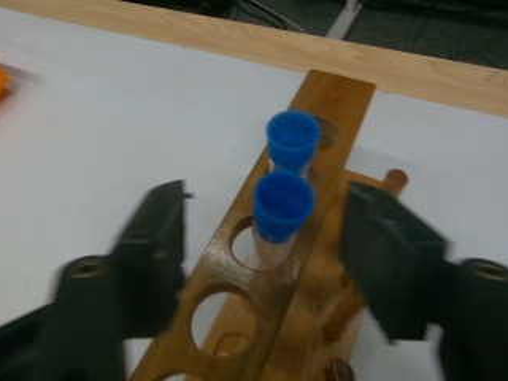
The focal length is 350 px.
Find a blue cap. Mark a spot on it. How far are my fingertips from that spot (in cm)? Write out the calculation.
Where the fingertips would meet: at (256, 210), depth ~ 11.2 cm
Blue cap: at (283, 191), depth ~ 9.5 cm
Forward = object depth - fingertip depth = 9.5 - 11.2 = -1.7 cm
Right of the fingertips ~ 0.6 cm
Down from the fingertips ~ -0.6 cm
Straight-line distance = sqrt(forward**2 + right**2 + down**2) = sqrt((-1.7)**2 + 0.6**2 + (-0.6)**2) = 1.9 cm
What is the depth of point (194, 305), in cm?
11.6
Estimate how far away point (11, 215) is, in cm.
24.7
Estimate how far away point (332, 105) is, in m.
0.166
